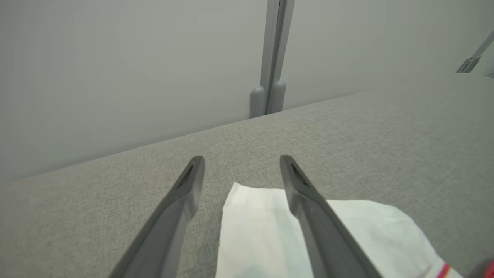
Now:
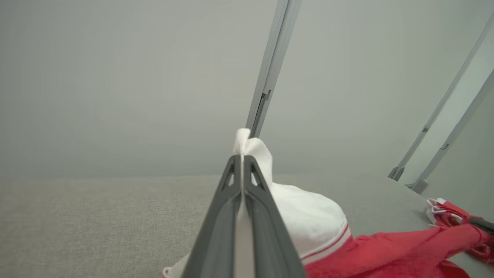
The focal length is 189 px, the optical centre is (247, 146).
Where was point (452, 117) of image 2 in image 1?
out of view
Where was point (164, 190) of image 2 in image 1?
[124, 186]
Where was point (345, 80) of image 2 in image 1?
out of view
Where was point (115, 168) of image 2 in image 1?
[94, 134]
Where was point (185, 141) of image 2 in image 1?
[168, 81]
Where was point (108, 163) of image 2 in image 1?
[82, 131]
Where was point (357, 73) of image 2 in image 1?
out of view
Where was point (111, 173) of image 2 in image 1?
[92, 141]
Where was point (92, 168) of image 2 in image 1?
[66, 140]
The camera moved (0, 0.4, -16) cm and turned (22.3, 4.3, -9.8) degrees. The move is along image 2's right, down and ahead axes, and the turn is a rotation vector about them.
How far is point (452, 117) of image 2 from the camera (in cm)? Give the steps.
Match in image 1: out of view, so can't triangulate
Estimated depth ~ 94.5 cm
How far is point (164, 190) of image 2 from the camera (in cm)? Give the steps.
Match in image 1: (124, 186)
Lens distortion: small
Corrected for the turn = (124, 186) rotated by (-22.3, -4.3, 9.8) degrees = (67, 249)
Disparity in x = 67 - 164 = -97 px
Pixels from centre = 67 - 247 = -180 px
Depth = (focal length * move right - pixels from centre * move ahead) / disparity = (189 * 0 - (-180) * (-16)) / (-97) = (0 - 2880) / (-97) = -2880 / (-97) = 29.7 cm
